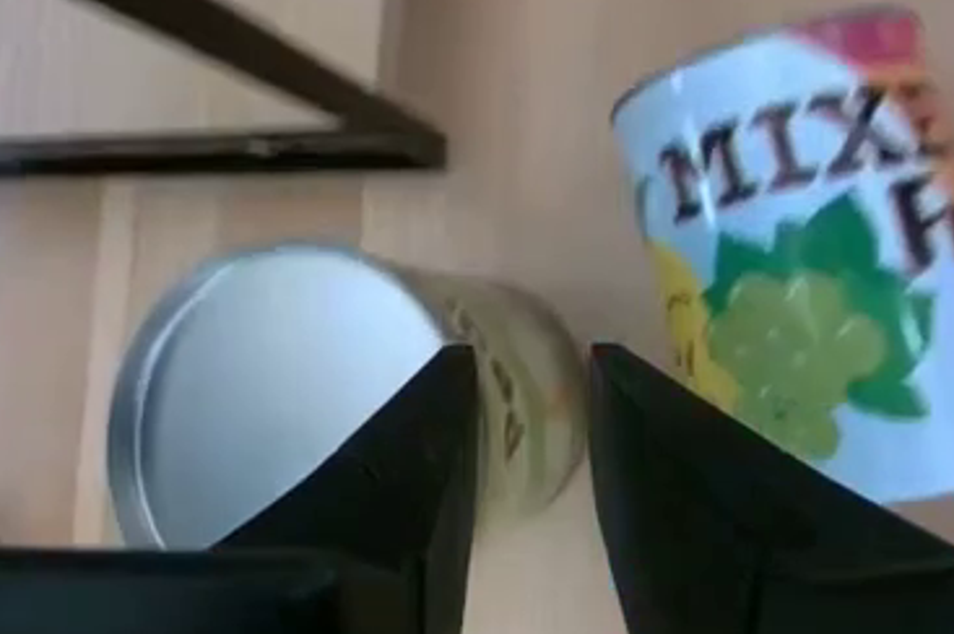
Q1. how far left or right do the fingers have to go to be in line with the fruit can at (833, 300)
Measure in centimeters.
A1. 5.6 centimetres right.

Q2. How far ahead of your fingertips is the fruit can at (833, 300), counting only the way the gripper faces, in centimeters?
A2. Around 3.5 centimetres.

